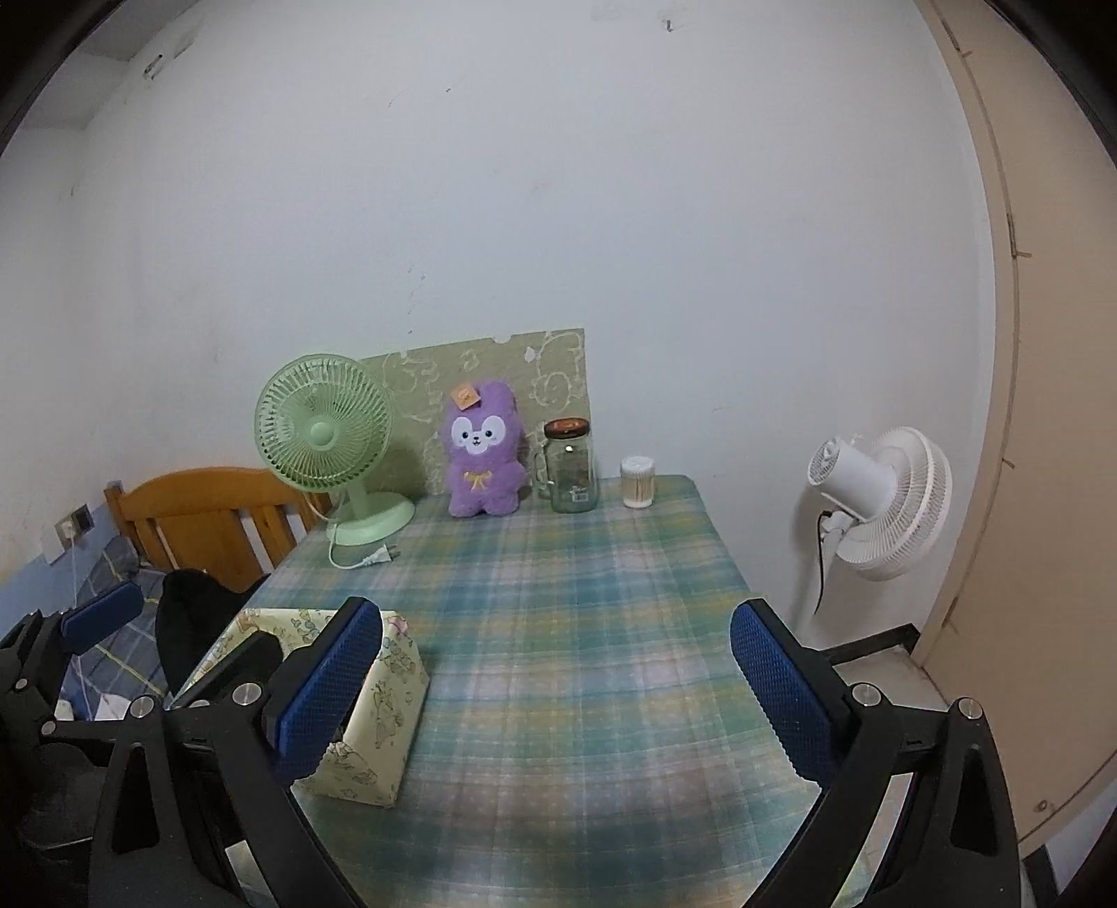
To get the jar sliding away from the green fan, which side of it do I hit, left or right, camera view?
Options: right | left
left
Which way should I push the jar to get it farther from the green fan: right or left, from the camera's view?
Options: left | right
right
